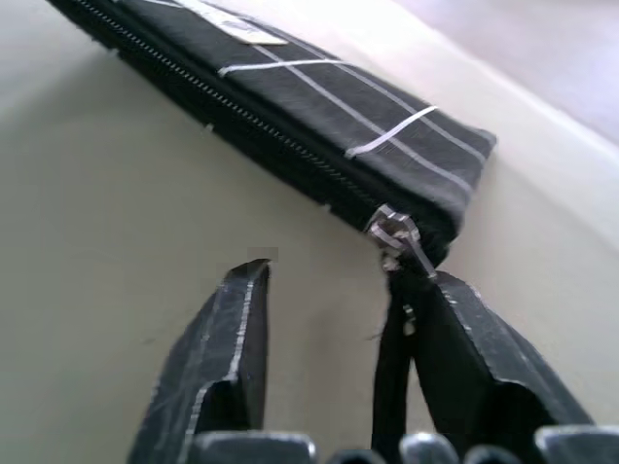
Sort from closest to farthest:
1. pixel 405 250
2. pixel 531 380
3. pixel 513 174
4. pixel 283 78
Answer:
pixel 531 380, pixel 405 250, pixel 283 78, pixel 513 174

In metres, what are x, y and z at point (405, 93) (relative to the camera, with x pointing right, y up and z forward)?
(0.040, 0.058, 0.160)

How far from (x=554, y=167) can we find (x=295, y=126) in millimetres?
161

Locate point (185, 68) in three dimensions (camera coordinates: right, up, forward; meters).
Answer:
(-0.038, 0.050, 0.115)

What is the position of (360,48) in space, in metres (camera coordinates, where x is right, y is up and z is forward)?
(0.031, 0.113, 0.233)

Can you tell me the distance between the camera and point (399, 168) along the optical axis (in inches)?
3.99

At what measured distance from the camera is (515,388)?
61 mm

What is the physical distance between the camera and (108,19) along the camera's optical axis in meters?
0.142

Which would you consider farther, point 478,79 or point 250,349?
point 478,79

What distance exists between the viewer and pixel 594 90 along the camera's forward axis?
9.11 inches

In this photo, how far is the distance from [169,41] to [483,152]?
119mm

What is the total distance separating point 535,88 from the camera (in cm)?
22.8

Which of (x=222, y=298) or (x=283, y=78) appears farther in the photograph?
(x=283, y=78)

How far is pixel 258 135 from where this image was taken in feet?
0.343

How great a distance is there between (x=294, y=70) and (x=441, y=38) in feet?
0.538

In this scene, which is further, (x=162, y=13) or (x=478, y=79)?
(x=478, y=79)

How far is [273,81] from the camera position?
115 mm

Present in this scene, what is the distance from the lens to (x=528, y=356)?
64mm

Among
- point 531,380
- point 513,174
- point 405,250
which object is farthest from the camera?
point 513,174

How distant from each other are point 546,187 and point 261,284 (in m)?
0.168

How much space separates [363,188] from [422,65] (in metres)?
0.173

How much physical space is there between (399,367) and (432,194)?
1.69 inches

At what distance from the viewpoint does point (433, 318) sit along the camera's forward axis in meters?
0.079
